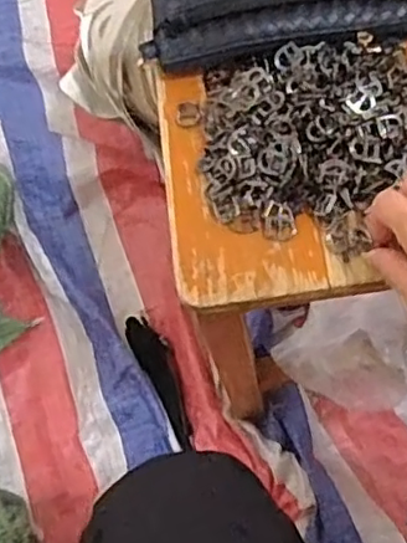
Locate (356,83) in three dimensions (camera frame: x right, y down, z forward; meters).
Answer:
(0.112, -0.136, 0.506)

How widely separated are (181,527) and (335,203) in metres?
0.228

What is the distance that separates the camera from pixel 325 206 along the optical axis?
0.478m

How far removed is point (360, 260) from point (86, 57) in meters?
0.486

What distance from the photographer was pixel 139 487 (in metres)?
0.388

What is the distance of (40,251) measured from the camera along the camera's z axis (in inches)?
35.66

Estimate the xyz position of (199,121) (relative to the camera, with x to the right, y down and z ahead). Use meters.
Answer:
(-0.002, -0.111, 0.526)

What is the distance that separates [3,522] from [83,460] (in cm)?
13.1

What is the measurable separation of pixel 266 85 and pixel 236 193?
0.087 metres

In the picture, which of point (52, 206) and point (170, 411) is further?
point (52, 206)

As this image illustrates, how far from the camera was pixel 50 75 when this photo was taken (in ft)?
3.374

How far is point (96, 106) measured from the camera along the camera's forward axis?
2.939 ft

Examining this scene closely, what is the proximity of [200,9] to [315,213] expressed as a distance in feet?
0.562

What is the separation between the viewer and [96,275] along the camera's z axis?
916mm

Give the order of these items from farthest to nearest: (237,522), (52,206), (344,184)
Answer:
(52,206) > (344,184) > (237,522)

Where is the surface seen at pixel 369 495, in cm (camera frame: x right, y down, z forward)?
(18.5, 24.8, 78.5)

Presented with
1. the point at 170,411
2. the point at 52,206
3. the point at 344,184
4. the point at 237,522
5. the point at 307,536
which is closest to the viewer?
the point at 237,522

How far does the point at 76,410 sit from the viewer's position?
0.855 m

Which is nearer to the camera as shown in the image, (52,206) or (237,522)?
(237,522)

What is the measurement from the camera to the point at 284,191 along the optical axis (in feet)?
1.594

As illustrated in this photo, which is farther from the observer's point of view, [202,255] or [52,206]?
[52,206]

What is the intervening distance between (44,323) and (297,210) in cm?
50.0

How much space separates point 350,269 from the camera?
18.50 inches
